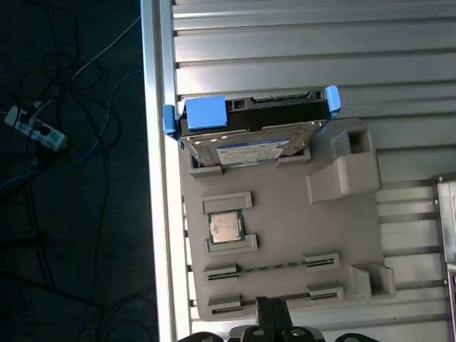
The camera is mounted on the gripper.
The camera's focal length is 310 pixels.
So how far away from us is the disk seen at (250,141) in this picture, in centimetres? 23.5 cm
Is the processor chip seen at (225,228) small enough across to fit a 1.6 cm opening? No
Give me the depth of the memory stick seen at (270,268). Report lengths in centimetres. 34.1 cm
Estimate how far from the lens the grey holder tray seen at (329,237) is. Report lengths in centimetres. 35.4 cm
